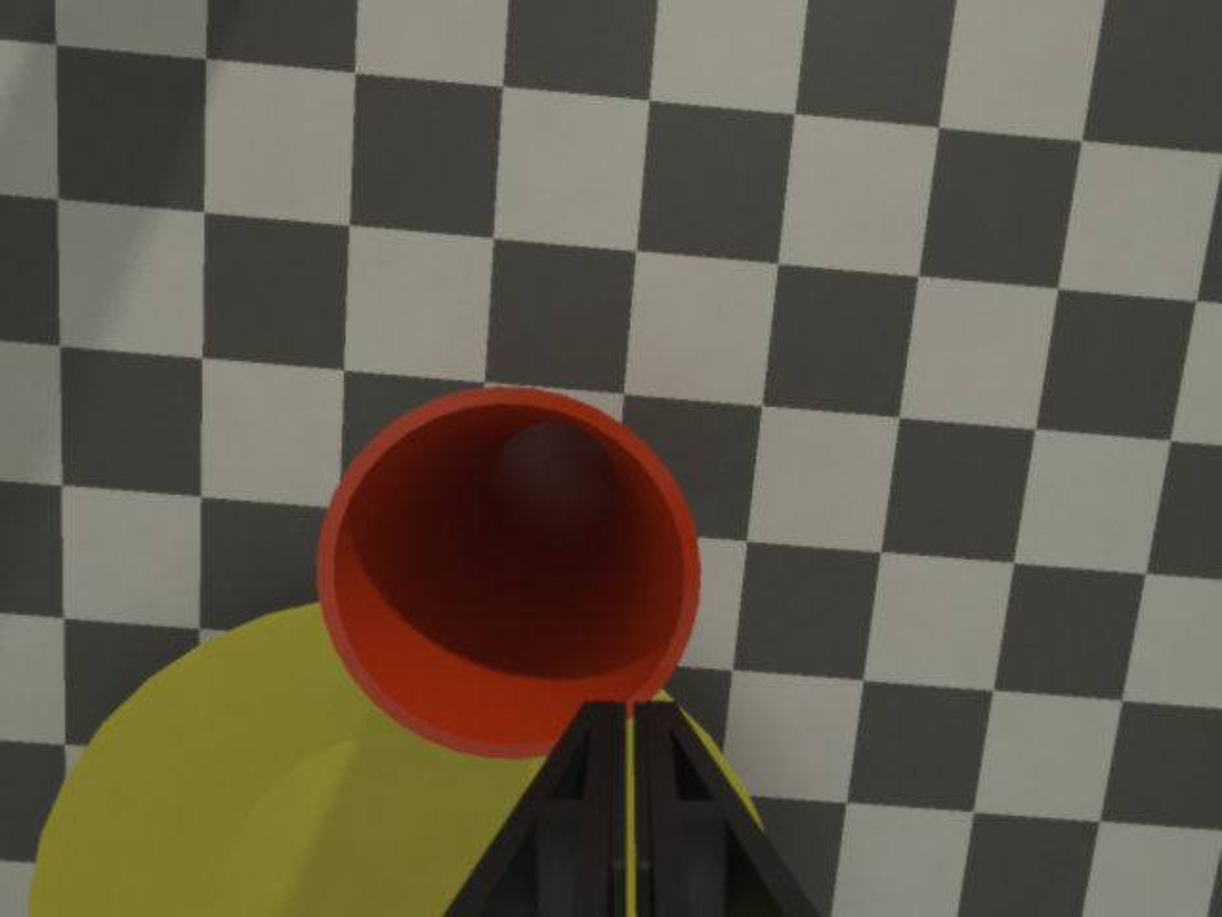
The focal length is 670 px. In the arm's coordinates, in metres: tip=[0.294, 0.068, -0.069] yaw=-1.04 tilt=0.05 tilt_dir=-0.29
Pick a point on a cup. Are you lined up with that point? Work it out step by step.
Cup: pixel (506, 570)
Spot straight below the gripper: (626, 677)
Gap right in the picture ≈ -0.033 m
Gap up in the picture ≈ 0.002 m
Picture right, in the arm's axes = (cos(yaw), sin(yaw)) = (cos(-1.04), sin(-1.04)) = (0.506, -0.862)
Picture up, in the arm's axes = (-sin(yaw), cos(yaw)) = (0.862, 0.506)
Move = gap right * picture right + gap up * picture up = -0.033 * (0.506, -0.862) + 0.002 * (0.862, 0.506) = (-0.015, 0.029) m
New position = tip + move = (0.294, 0.068) + (-0.015, 0.029) = (0.279, 0.097) m
Length of the move = sqrt((-0.015)^2 + 0.029^2) = 0.033 m
Lined up (within 0.02 m)? 0.033 >= 0.02, so no
